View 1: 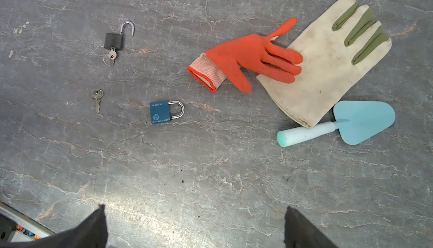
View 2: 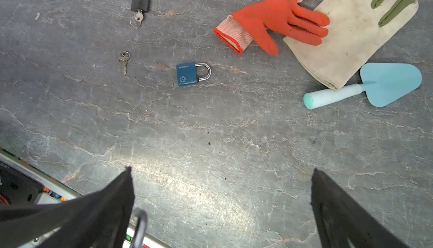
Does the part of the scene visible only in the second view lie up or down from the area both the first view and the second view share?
Down.

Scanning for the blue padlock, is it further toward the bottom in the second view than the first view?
No.

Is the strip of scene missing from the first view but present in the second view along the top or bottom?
Bottom.

